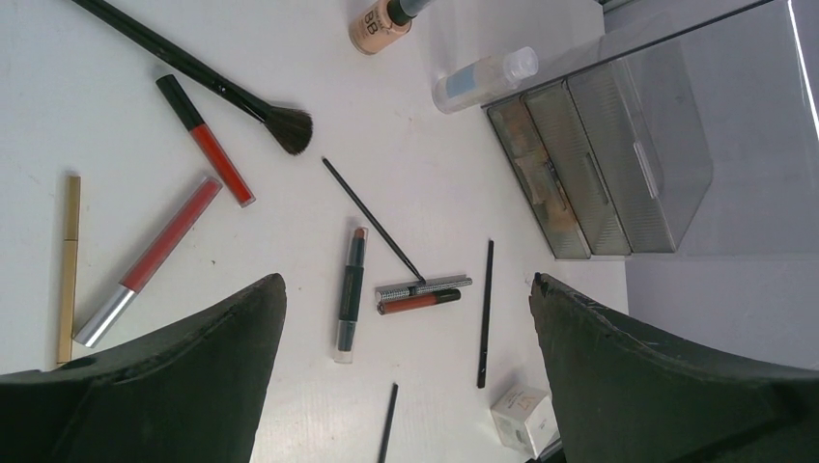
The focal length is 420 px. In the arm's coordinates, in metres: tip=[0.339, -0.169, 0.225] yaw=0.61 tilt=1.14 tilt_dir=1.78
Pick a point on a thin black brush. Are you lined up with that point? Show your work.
Thin black brush: at (288, 122)
Spot straight below the gripper: (226, 281)
Gap right in the image: about 0.037 m
Gap up in the image: about 0.128 m
Image right, in the arm's axes = (cos(yaw), sin(yaw)) = (cos(0.61), sin(0.61)) = (0.820, 0.573)
Image up, in the arm's axes = (-sin(yaw), cos(yaw)) = (-0.573, 0.820)
Move = gap right * image right + gap up * image up = 0.037 * (0.820, 0.573) + 0.128 * (-0.573, 0.820) = (-0.043, 0.126) m
Goal = tip + move = (0.339, -0.169) + (-0.043, 0.126) = (0.296, -0.043) m
Length of the move = sqrt((-0.043)^2 + 0.126^2) = 0.133 m
Lined up (within 0.02 m)? 0.133 >= 0.02, so no
